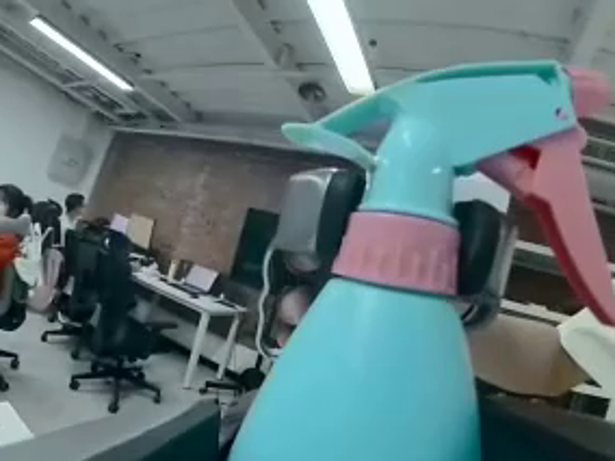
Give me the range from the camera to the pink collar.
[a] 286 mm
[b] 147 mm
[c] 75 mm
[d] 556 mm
[c]
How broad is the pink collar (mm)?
17 mm
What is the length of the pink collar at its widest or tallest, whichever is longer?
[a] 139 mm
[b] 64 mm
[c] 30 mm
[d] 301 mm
[c]
